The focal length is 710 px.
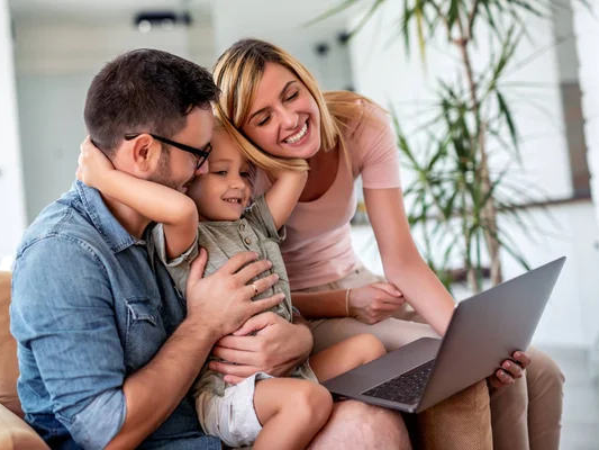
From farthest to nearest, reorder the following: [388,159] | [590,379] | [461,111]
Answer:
1. [590,379]
2. [461,111]
3. [388,159]

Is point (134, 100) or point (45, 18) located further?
point (45, 18)

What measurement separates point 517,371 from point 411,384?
276 millimetres

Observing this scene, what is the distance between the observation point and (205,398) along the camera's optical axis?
1.34 m

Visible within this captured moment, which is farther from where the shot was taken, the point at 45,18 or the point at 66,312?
the point at 45,18

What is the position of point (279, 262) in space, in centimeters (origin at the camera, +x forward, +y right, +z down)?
(155, -4, 8)

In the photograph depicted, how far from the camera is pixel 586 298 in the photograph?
4009 millimetres

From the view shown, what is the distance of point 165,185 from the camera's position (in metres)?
1.33

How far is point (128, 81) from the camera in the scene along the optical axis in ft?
4.25

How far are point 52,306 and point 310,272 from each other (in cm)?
91

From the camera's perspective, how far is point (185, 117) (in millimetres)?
1311

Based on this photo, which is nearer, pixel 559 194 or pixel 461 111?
pixel 461 111

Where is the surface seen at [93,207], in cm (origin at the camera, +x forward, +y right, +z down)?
(129, -38, -3)

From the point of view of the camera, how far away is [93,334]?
44.4 inches

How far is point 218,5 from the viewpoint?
607 cm

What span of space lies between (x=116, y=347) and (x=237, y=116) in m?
0.66

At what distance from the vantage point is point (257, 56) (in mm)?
1640

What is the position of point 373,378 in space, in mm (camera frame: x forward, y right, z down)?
(1357, 143, 295)

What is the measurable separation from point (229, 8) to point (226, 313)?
204 inches

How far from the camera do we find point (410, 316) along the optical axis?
1976 millimetres

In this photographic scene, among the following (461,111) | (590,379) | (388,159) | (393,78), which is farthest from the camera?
(393,78)

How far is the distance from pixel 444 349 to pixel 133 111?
2.26 ft

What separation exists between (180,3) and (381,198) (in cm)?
479
